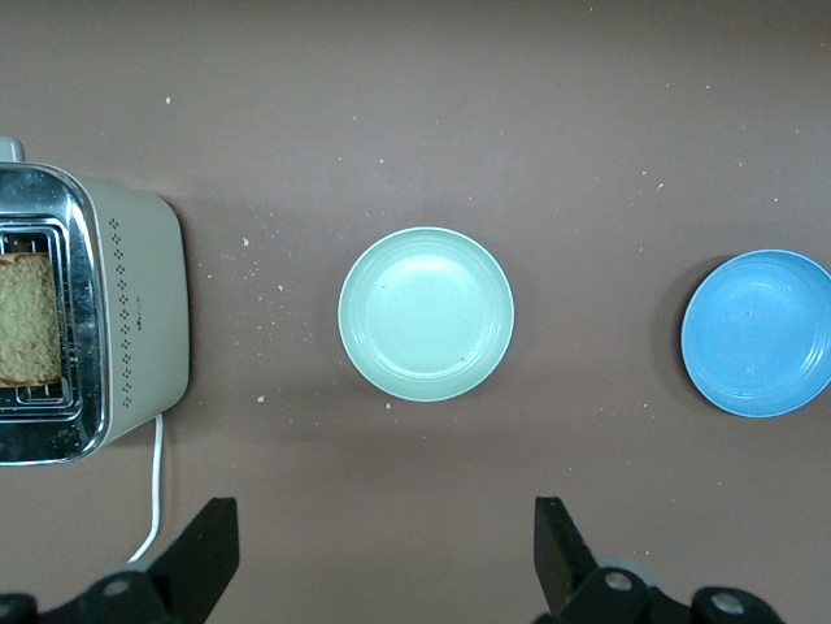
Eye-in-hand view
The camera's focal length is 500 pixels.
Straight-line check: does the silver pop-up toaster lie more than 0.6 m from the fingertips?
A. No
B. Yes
A
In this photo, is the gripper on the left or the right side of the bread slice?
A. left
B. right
B
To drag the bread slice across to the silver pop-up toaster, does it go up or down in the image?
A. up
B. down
A
